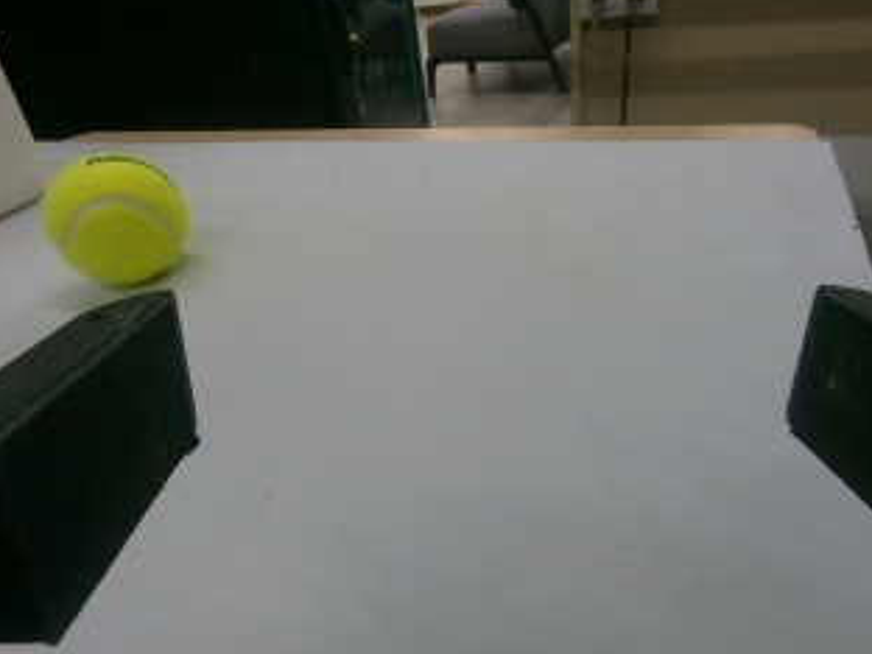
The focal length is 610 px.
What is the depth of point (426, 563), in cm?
15.7
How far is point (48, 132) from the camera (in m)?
1.109
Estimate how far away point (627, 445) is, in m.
0.181
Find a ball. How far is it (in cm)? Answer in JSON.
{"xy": [115, 219], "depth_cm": 28.7}
